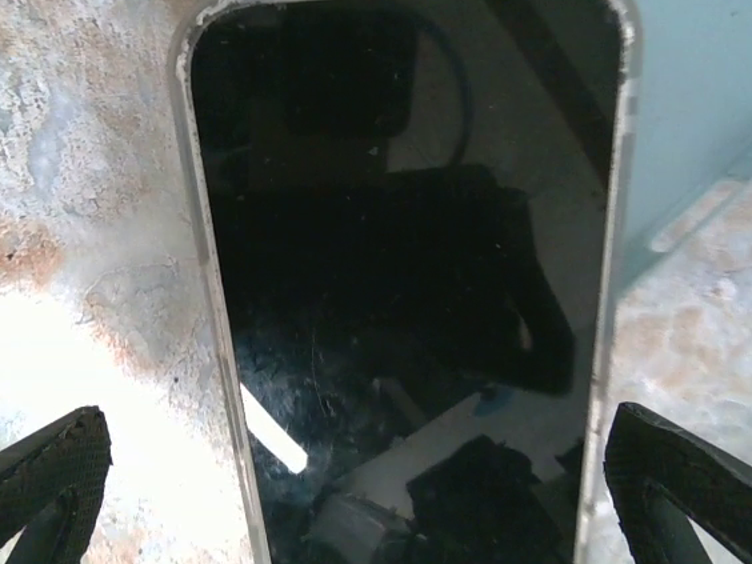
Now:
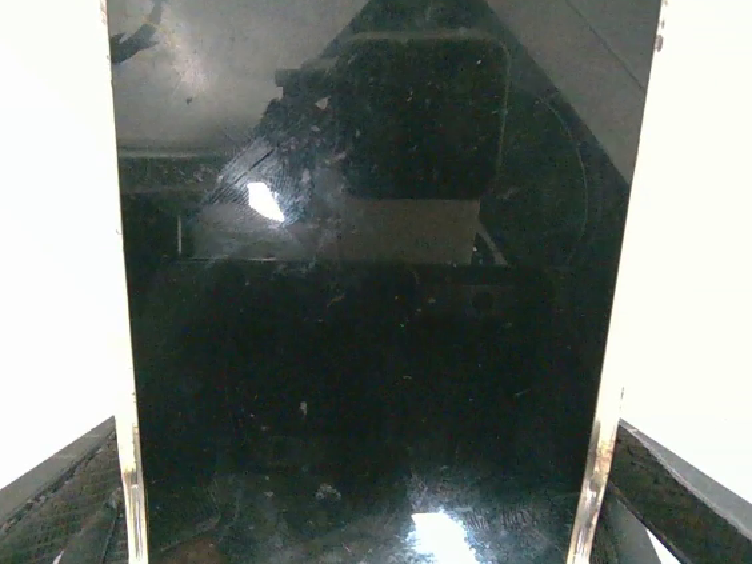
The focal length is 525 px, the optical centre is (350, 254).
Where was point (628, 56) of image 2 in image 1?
moved
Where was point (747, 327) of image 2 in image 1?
out of view
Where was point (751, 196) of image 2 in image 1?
out of view
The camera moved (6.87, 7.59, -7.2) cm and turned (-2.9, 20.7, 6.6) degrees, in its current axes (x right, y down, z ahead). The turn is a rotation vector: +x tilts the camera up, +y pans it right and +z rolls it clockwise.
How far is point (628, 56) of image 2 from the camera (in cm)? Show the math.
Match in image 1: it moved, so can't triangulate
Depth ~ 6.9 cm
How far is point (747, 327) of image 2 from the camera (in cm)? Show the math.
Match in image 1: out of view, so can't triangulate
Depth ~ 53.5 cm
